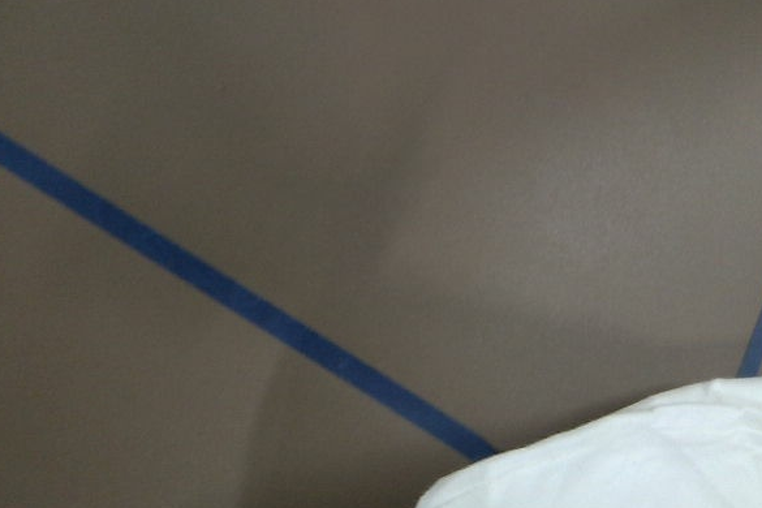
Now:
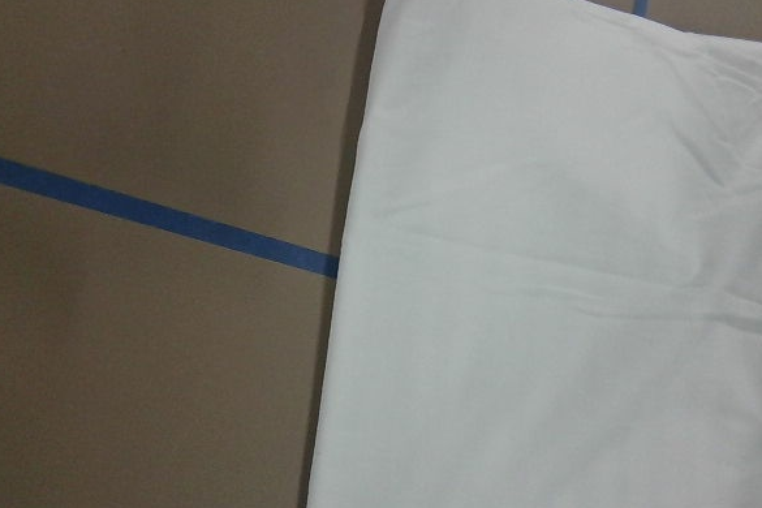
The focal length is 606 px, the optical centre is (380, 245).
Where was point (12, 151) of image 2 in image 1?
[71, 170]
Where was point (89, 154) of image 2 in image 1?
[148, 191]
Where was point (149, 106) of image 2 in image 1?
[226, 155]
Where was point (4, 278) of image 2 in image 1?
[18, 301]
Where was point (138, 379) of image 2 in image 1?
[119, 454]
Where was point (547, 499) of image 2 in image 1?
out of view
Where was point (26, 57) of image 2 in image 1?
[118, 78]
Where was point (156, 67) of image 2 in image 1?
[247, 116]
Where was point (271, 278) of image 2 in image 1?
[301, 377]
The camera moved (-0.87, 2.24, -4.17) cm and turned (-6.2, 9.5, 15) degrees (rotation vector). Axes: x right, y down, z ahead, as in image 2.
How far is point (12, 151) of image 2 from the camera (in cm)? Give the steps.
Same point in image 1: (71, 170)
Lens distortion: small
Without the rotation = (71, 170) rotated by (6.2, -9.5, -15) degrees = (-93, 199)
Parallax in x = -93 − 12 = -105 px
Pixels from centre = -93 − 380 = -473 px
Depth = (focal length × move right − pixels from centre × move ahead) / parallax = (606 × (-0.87) − (-473) × (-4.17)) / (-105) = (-527.22 − 1972.41) / (-105) = -2499.63 / (-105) = 23.8 cm
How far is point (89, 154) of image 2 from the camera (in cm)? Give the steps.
Same point in image 1: (148, 191)
Lens distortion: small
Without the rotation = (148, 191) rotated by (6.2, -9.5, -15) degrees = (6, 199)
Parallax in x = 6 − 89 = -83 px
Pixels from centre = 6 − 380 = -374 px
Depth = (focal length × move right − pixels from centre × move ahead) / parallax = (606 × (-0.87) − (-374) × (-4.17)) / (-83) = (-527.22 − 1559.58) / (-83) = -2086.8 / (-83) = 25.1 cm
